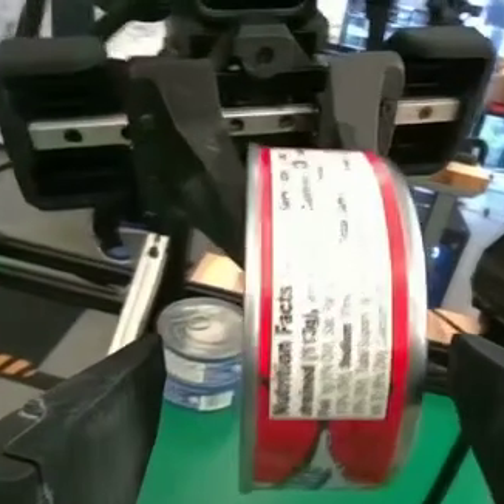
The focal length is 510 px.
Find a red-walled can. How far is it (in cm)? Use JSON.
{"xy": [333, 303], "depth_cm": 9.9}
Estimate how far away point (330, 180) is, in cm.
10.9
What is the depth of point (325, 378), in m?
0.10
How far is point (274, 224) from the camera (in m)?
0.10
